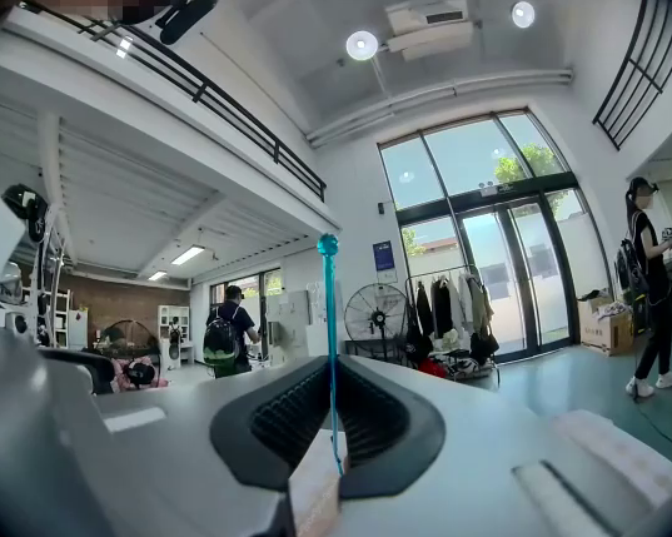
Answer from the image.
lens-to-spot at <382, 278> distance: 9.4 ft
extra depth of the spot at <249, 304> over the spot at <477, 119>: 5.9 ft
estimated depth of the spot at <464, 308>: 6.7 ft
